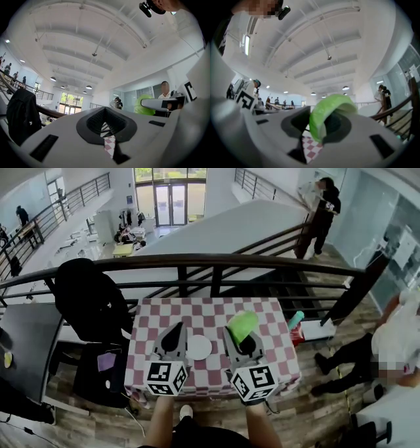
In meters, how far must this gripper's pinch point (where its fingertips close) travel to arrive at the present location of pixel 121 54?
3.051

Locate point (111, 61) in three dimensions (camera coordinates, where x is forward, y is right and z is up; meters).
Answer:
(3.199, 0.466, 1.487)

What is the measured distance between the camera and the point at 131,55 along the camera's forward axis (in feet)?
7.791

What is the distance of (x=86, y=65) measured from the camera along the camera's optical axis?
3.641 meters

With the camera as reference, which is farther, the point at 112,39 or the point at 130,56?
the point at 130,56

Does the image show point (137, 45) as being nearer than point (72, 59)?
Yes

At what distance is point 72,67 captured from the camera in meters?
3.852

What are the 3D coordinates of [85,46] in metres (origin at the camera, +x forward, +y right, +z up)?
(2.225, -1.053, 2.028)

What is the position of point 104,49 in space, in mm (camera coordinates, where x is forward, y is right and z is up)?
(2097, -1, 1661)

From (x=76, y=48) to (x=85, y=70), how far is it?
2.184 meters

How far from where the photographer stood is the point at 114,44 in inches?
79.26

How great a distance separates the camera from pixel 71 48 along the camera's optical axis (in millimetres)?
2279

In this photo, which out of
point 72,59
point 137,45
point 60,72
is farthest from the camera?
point 60,72

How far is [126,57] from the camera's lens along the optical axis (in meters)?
2.609

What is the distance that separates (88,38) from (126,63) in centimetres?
234.4

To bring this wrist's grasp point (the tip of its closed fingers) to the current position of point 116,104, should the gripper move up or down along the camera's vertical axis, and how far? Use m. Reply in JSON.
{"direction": "down", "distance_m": 1.068}

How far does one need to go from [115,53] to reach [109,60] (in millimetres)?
849

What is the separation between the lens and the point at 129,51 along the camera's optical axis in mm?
2211

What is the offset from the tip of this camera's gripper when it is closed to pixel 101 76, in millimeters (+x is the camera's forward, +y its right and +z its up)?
(4899, -379, 773)

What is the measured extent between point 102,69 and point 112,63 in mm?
1046

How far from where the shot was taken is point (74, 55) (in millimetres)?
2725

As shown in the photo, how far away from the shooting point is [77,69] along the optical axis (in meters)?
4.030

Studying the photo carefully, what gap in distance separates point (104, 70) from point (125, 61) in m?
1.949

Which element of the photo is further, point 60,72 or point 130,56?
point 60,72

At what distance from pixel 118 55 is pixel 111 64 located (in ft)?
3.504

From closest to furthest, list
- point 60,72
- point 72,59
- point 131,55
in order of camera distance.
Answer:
point 131,55, point 72,59, point 60,72

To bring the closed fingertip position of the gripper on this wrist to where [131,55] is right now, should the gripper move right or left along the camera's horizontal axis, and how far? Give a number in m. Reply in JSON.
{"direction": "right", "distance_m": 1.461}
